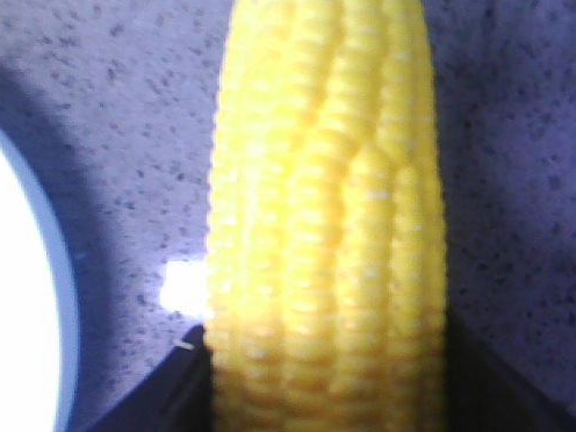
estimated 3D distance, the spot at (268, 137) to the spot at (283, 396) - 4.2 centimeters
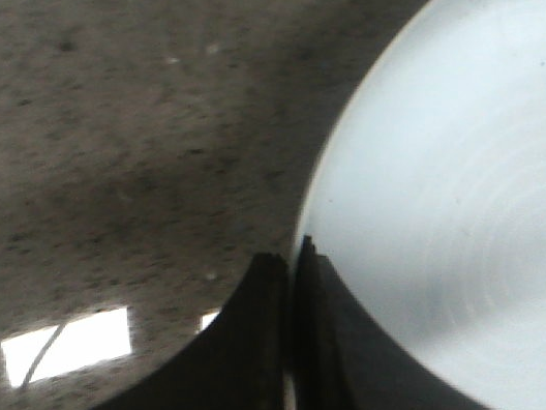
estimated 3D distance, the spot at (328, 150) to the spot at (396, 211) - 3.0 centimeters
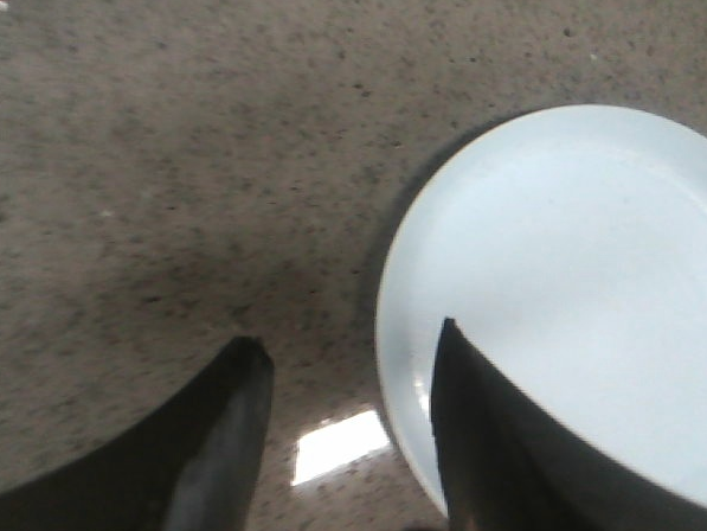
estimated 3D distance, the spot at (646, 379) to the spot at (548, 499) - 18.7 centimeters
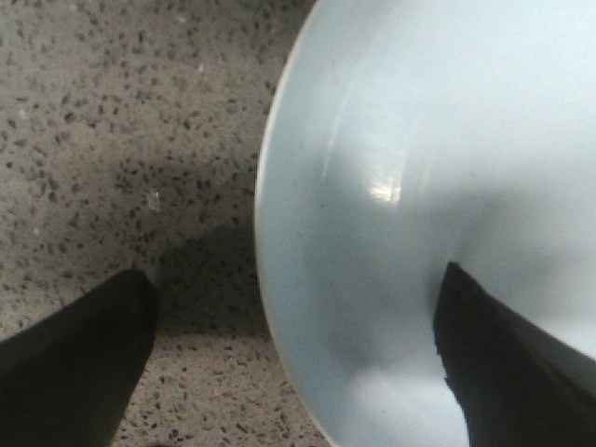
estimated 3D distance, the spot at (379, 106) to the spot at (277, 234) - 3.9 centimeters
